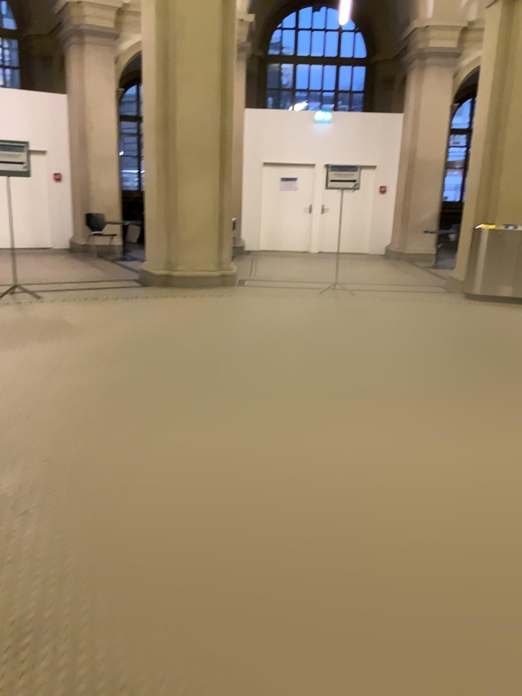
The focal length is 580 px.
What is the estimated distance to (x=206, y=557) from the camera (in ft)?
7.29

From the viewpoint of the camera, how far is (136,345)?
16.3 ft

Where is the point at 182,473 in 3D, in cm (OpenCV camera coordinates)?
(-39, 66, 288)

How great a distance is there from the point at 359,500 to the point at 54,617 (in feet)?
4.56

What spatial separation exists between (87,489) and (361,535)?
1.26m

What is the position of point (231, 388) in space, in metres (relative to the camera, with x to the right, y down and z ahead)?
(-0.20, 0.34, 4.07)

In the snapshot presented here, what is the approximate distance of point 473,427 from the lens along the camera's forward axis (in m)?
3.58

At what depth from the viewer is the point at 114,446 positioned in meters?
3.13

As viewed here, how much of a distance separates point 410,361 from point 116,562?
3306 mm

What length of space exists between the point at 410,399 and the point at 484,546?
1701 mm

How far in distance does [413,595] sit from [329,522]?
0.53m

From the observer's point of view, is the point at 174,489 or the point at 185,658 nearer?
the point at 185,658

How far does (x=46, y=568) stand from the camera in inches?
83.7

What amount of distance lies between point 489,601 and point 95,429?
7.25 feet

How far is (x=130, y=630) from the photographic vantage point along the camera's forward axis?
1837 millimetres

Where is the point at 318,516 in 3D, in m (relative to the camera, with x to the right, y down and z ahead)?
(0.25, 0.77, 2.54)

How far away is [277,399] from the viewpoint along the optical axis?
390 cm

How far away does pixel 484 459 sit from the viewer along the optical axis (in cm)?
314

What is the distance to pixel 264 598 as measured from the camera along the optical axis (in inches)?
79.1
